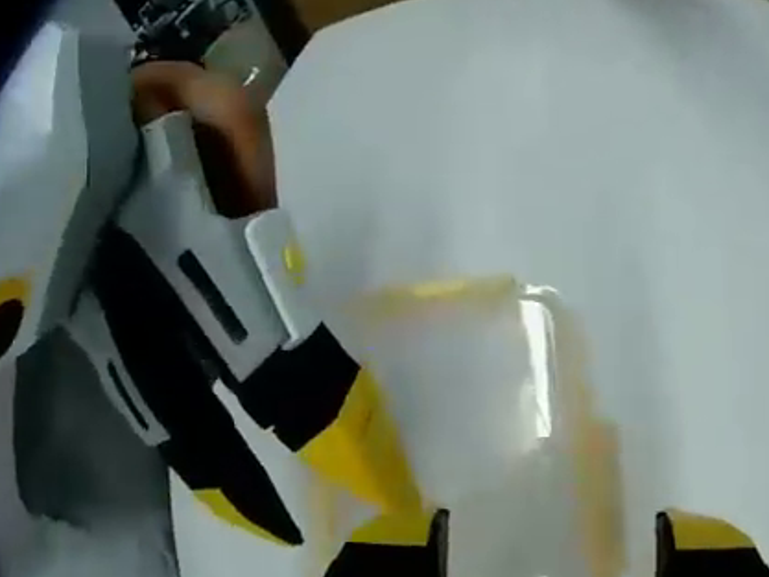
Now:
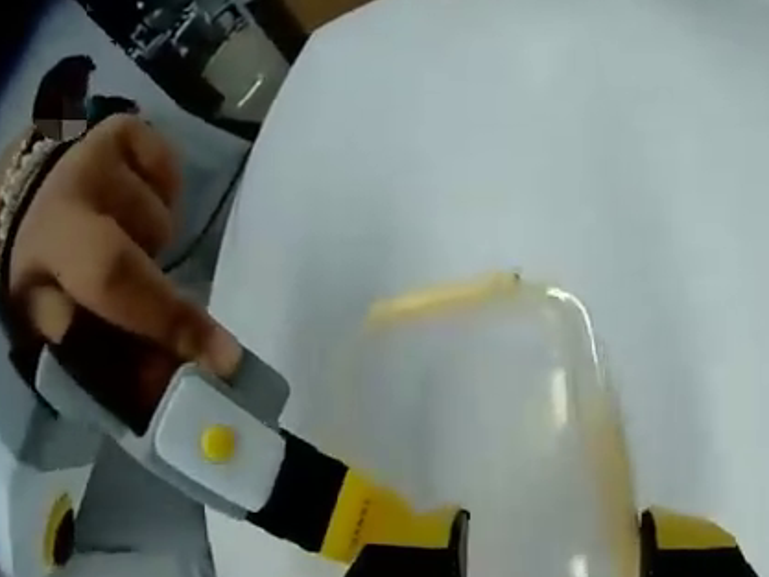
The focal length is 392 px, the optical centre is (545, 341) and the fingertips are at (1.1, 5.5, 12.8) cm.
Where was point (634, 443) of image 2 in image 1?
[613, 445]
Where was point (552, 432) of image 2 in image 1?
[535, 430]
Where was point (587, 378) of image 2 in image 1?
[571, 380]
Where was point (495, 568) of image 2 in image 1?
[474, 567]
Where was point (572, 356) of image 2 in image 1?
[557, 358]
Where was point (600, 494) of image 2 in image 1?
[579, 495]
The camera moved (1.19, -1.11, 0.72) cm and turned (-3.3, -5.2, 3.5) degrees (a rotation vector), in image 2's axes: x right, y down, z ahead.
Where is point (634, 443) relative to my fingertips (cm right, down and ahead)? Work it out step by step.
Same point in image 1: (613, 445)
Lens distortion: small
Without the rotation = (613, 445) rotated by (3.3, 5.2, -3.5) degrees = (655, 418)
Shift in y = 418 - 443 = -25 px
Pixels from centre = 418 - 341 = 77 px
Depth = (focal length · move down - pixels from centre · move ahead) / shift = (392 · (-1.11) - 77 · 0.72) / (-25) = (-435.12 - 55.44) / (-25) = -490.56 / (-25) = 19.6 cm
Right of the camera ≈ 4.6 cm
Down from the camera ≈ 5.3 cm
Offset = (right, down, depth) - fingertips = (4.6, 5.3, 19.6) - (1.1, 5.5, 12.8) = (3.5, -0.2, 6.8) cm
Between the fingers? no
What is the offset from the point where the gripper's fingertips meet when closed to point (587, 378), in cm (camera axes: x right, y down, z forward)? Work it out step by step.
Same point in image 1: (571, 380)
Lens distortion: small
Without the rotation = (571, 380) rotated by (3.3, 5.2, -3.5) degrees = (609, 355)
Shift in y = 355 - 378 = -23 px
Pixels from centre = 355 - 341 = 14 px
Depth = (focal length · move down - pixels from centre · move ahead) / shift = (392 · (-1.11) - 14 · 0.72) / (-23) = (-435.12 - 10.08) / (-23) = -445.2 / (-23) = 19.4 cm
Right of the camera = (x - centre x) · depth / focal length = (587 - 545) · 19.4 / 392 = 2.1 cm
Down from the camera = (y - centre y) · depth / focal length = (378 - 341) · 19.4 / 392 = 1.8 cm
Offset = (right, down, depth) - fingertips = (2.1, 1.8, 19.4) - (1.1, 5.5, 12.8) = (1.0, -3.7, 6.6) cm
Between the fingers? no
